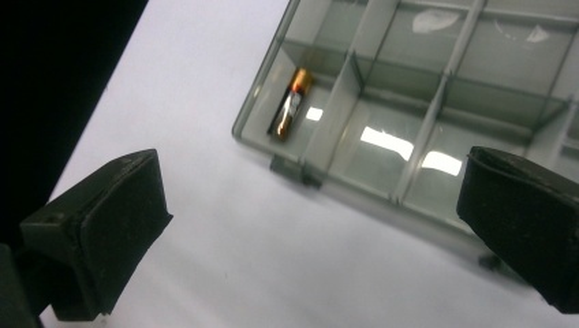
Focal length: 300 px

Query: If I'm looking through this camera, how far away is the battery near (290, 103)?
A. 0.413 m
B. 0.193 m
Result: B.
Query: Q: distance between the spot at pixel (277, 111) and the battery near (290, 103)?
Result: 0.010 m.
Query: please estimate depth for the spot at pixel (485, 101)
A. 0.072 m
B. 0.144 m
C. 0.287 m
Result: B.
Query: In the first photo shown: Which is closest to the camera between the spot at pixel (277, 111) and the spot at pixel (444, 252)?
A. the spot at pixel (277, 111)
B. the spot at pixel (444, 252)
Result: B.
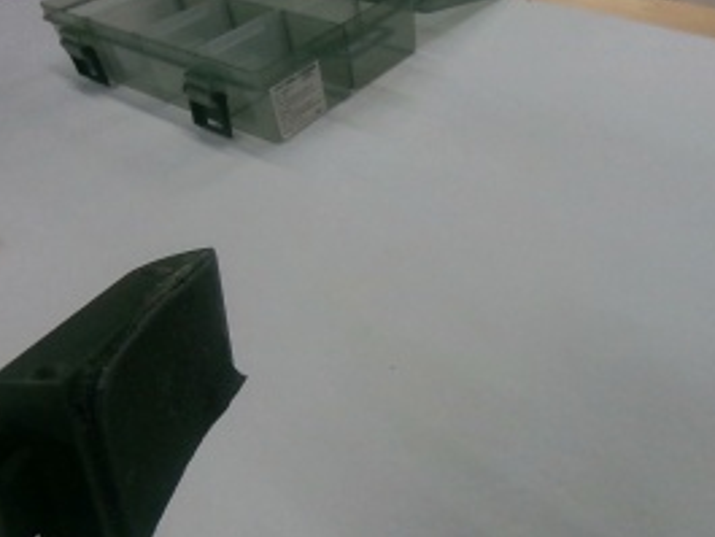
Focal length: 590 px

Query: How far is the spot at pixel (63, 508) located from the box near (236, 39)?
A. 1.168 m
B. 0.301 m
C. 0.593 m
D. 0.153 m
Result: B.
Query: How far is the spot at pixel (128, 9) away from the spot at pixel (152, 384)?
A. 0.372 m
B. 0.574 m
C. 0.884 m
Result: A.
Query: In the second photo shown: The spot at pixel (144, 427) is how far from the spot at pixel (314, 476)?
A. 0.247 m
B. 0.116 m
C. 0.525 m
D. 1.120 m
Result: B.
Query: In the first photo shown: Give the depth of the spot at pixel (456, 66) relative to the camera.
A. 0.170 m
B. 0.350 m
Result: A.
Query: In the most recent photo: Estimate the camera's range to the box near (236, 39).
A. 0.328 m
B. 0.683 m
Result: A.
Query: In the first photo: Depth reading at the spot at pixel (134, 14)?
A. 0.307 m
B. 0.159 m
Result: A.
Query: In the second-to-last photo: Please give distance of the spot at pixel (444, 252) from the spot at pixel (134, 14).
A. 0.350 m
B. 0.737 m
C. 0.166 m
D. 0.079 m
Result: A.
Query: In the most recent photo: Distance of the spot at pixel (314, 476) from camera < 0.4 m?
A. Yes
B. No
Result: A.
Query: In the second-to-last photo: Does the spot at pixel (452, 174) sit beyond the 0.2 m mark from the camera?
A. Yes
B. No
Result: B.
